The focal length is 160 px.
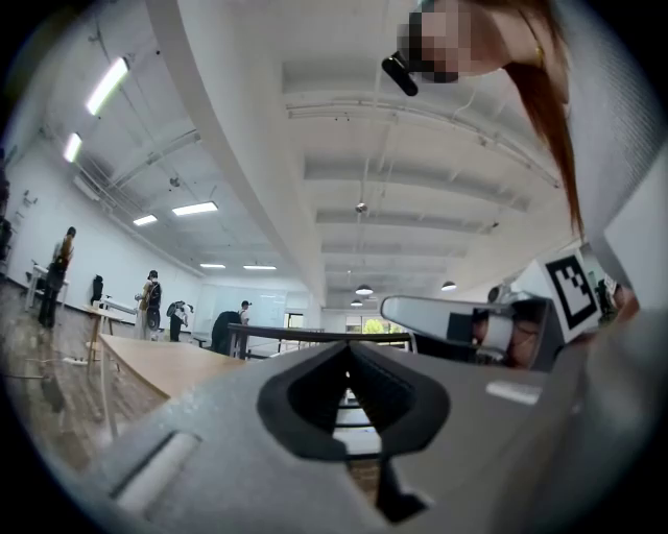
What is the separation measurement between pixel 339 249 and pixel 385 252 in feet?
4.705

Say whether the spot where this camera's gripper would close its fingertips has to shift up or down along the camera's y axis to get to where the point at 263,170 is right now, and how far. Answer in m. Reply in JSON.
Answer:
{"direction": "up", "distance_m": 0.953}

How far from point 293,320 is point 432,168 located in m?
5.477

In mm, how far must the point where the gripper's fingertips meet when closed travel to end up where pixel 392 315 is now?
43

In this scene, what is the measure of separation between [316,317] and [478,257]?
20.070ft

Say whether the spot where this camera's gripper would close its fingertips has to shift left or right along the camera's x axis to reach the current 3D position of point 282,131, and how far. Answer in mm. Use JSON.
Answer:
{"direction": "left", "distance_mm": 650}

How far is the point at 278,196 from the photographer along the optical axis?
5.528 ft

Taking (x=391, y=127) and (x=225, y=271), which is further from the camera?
(x=225, y=271)

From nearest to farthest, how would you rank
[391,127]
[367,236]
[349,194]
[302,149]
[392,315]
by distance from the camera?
[392,315] < [391,127] < [302,149] < [349,194] < [367,236]

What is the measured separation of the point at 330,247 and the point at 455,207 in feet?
11.776

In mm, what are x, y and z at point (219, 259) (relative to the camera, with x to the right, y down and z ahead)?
(-4464, -222, 5159)

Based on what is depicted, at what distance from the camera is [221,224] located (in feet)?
12.401

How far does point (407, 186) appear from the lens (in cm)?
251.7

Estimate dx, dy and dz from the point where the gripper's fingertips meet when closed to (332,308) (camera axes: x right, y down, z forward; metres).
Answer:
(-0.198, 1.560, 5.625)

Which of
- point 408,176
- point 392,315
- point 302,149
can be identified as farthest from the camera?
point 408,176

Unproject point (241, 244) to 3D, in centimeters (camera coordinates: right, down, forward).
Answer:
(-324.4, -69.4, 482.9)

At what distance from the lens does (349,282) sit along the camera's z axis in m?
5.779

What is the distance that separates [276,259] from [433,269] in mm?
5853

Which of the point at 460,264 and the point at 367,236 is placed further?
the point at 460,264

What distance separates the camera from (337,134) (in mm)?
1831

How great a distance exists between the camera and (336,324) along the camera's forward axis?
220.05 inches

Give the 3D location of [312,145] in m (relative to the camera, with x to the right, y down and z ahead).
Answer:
(-0.373, -1.792, 2.009)

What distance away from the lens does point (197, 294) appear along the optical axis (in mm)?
4626

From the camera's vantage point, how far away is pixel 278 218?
5.833 feet

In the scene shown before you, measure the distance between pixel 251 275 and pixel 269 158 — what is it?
4783 mm

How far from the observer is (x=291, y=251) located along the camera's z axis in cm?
235.1

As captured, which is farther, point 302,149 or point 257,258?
point 257,258
